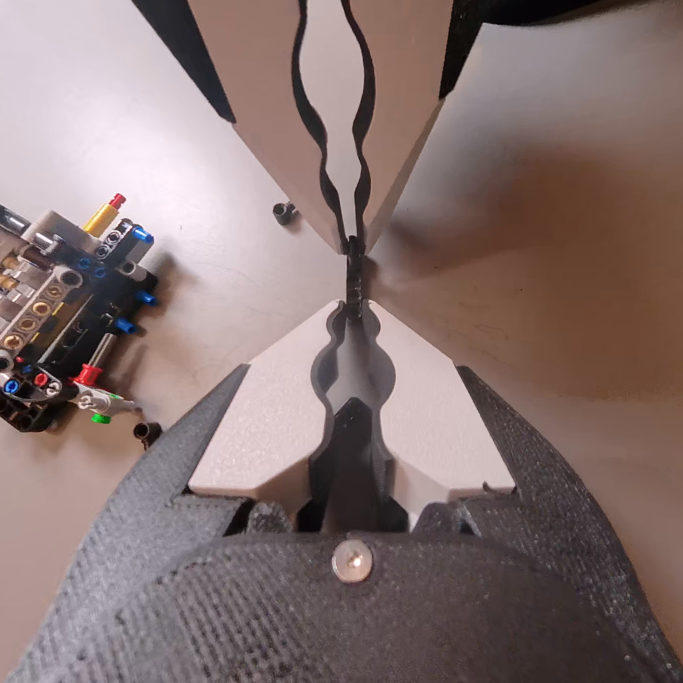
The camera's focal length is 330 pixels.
Depth-wise, which is further back, pixel (x=291, y=161) or pixel (x=357, y=517)?
pixel (x=357, y=517)
What's the distance from my viewpoint to pixel (x=486, y=461)? In inches, please.
2.7 in
Relative to the camera, is pixel (x=497, y=665) farther off than pixel (x=89, y=216)?
no
